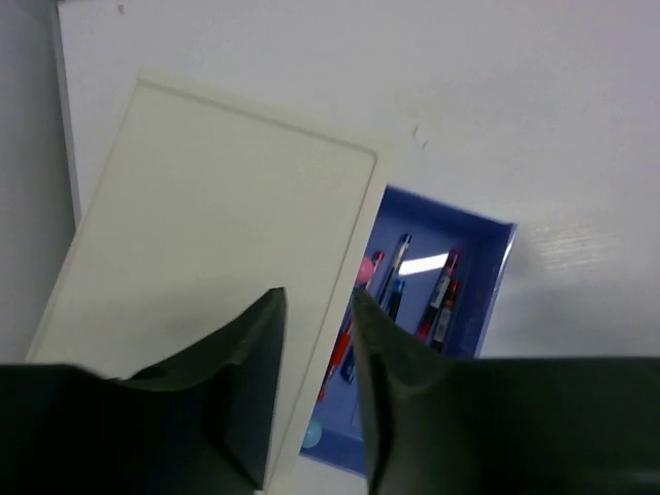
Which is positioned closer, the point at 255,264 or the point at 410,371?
the point at 410,371

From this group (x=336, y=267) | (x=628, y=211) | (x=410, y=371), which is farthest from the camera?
(x=628, y=211)

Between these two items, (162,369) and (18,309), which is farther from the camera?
(18,309)

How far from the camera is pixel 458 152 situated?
401 millimetres

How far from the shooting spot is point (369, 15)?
0.419m

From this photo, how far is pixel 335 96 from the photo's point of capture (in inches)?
16.19

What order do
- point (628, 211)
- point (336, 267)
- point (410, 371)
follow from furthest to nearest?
point (628, 211), point (336, 267), point (410, 371)

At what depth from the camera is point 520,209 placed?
0.392 m

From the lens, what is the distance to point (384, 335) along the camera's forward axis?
9.6 centimetres

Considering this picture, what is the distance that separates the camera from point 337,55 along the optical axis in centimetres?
41.6

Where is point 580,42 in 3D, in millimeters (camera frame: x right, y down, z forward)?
(252, -209, 408)

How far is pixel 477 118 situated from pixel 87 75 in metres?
0.409

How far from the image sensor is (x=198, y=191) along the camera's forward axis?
24.2 cm

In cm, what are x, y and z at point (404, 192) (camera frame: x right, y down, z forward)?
(5.7, -4.5, 32.7)

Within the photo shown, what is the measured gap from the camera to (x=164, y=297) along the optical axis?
236 millimetres

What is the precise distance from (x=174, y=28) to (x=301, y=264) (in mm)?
343

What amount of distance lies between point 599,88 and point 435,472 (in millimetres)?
477

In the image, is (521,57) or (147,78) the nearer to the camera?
(147,78)

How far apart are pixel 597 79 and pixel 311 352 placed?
0.400 metres

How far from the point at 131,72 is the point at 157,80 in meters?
0.215

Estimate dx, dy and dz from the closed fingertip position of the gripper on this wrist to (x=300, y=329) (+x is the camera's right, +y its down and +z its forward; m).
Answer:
(-0.012, 0.028, 0.082)

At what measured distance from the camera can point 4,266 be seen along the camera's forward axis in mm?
392

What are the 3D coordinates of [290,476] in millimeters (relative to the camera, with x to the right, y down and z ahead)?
(-24, 128, 223)

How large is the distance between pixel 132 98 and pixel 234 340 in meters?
0.218

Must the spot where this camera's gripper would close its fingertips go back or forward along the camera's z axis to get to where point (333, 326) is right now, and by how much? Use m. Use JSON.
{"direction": "forward", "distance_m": 0.081}

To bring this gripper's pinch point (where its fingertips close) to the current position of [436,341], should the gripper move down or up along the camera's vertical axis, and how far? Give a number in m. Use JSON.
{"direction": "down", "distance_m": 0.069}

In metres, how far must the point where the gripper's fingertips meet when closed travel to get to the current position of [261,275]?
0.094
